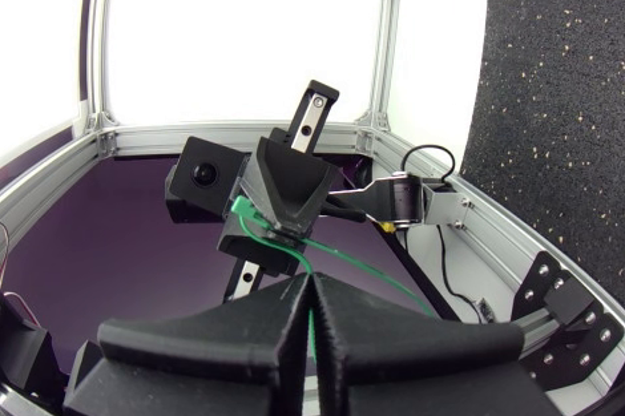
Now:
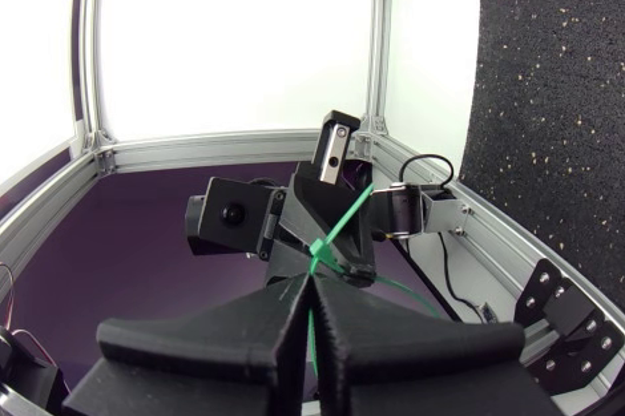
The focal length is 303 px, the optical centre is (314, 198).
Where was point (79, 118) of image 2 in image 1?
[83, 99]
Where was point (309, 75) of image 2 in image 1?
[314, 68]
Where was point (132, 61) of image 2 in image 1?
[139, 45]
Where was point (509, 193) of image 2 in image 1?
[510, 187]
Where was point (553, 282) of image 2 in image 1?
[552, 274]
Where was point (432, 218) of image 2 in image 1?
[432, 210]
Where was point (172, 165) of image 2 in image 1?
[173, 150]
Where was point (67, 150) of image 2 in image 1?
[69, 129]
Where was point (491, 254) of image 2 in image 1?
[490, 247]
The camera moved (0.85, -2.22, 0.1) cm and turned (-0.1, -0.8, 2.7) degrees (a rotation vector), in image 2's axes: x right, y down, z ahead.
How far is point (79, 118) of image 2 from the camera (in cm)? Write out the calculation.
In image 1: (83, 99)
Lens distortion: too large to triangulate
Estimated depth ≈ 57.8 cm
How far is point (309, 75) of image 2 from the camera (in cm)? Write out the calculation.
In image 1: (314, 68)
Lens distortion: too large to triangulate
Estimated depth ≈ 73.0 cm
